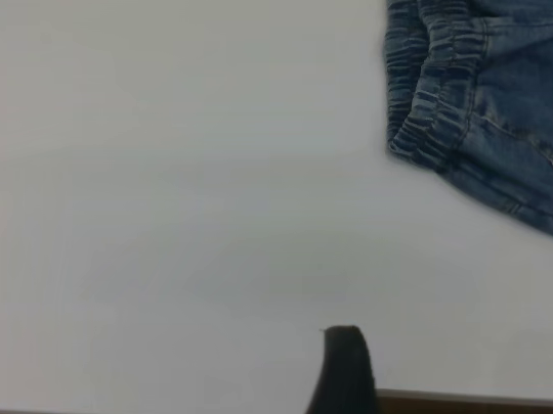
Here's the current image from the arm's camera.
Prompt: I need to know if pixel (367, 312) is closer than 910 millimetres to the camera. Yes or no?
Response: yes

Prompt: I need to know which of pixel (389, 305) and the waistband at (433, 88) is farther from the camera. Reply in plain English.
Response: Looks like the waistband at (433, 88).

